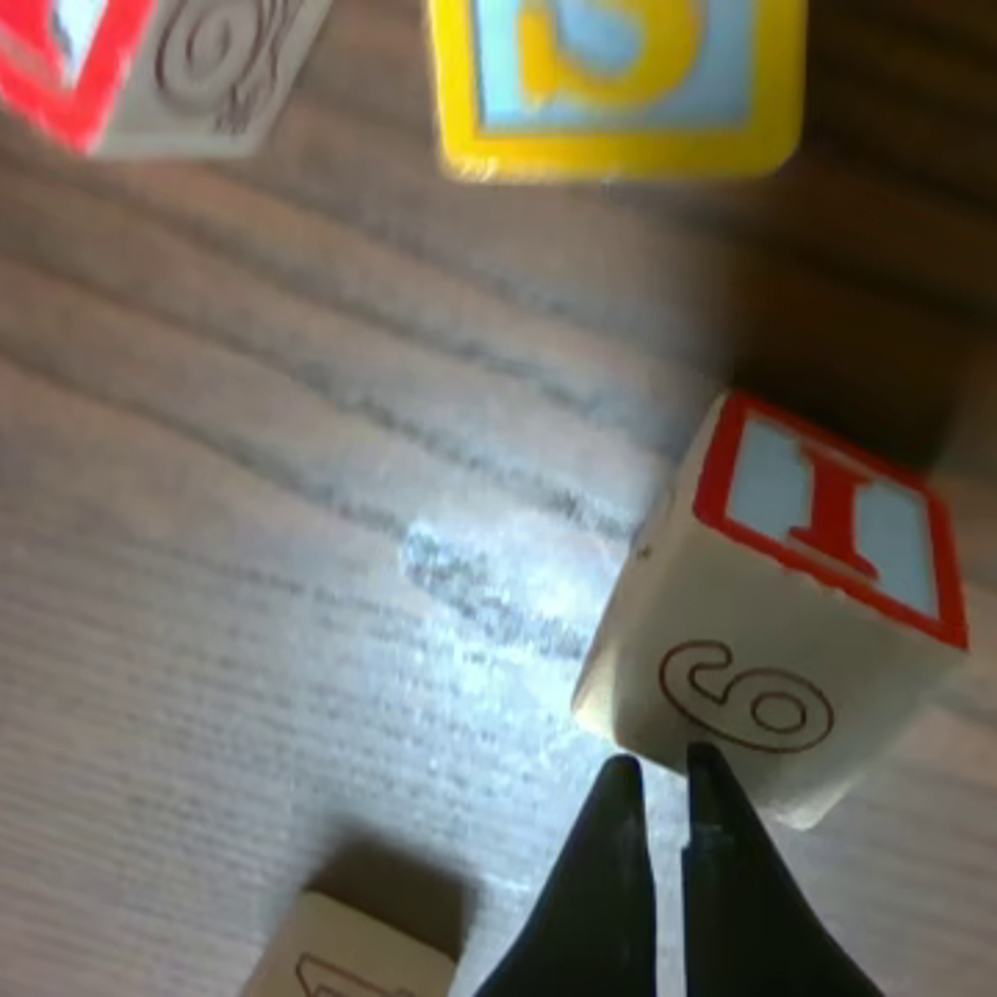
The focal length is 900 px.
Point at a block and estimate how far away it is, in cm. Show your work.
Position in the image: (594, 87)
Edge pixels: (438, 91), (801, 91)
Apparent span = 801 - 438 = 363 px
Physical span ≈ 2.9 cm
Depth = focal length · physical span / apparent span = 900 · 2.9 / 363 = 7.2 cm
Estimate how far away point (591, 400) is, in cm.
11.3
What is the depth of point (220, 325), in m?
0.12
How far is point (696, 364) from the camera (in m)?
0.11
